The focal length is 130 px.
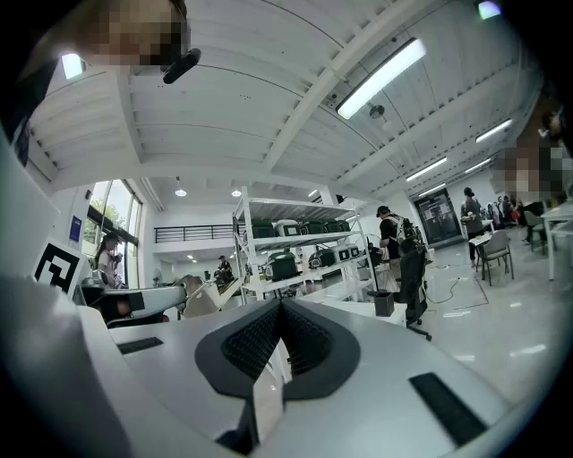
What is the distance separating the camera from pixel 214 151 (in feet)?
5.387

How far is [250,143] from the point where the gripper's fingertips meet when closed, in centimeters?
209.8

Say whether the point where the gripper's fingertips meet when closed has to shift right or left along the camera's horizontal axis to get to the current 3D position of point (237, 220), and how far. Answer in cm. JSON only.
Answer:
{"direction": "left", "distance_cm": 58.0}

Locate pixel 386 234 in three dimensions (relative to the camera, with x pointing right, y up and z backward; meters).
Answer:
(1.476, -0.040, -1.670)

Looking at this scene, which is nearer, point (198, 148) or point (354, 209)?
point (198, 148)

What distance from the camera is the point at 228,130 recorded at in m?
1.381

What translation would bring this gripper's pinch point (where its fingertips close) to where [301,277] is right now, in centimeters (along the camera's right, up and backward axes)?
(18.0, -39.6, -117.1)

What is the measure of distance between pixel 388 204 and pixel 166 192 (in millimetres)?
9126

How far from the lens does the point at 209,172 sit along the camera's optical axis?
1.681m

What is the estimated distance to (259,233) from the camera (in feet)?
4.372

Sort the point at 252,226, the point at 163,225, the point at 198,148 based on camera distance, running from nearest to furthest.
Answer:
the point at 252,226 < the point at 198,148 < the point at 163,225

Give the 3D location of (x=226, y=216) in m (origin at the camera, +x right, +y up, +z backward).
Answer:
(-2.838, 0.747, -6.347)

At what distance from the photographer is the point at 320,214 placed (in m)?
2.125

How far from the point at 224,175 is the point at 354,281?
8.826 feet

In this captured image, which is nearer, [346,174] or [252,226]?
[252,226]

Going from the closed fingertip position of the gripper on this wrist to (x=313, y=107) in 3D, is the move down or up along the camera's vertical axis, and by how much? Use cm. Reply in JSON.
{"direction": "up", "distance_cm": 138.7}

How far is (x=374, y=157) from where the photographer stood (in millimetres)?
2192

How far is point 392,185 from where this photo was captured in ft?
11.235

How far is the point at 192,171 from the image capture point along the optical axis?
1.563 m

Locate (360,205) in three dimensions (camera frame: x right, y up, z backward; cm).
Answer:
(305.8, 106.8, -491.2)

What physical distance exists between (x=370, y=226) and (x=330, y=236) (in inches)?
167.51

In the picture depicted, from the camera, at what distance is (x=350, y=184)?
3356 millimetres

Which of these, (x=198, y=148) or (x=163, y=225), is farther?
(x=163, y=225)

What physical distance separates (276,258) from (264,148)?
1612 millimetres

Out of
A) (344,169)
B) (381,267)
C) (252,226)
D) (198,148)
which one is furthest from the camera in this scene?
(344,169)

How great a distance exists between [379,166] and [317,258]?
2.790m

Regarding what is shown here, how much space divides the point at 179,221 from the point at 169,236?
86.3 centimetres
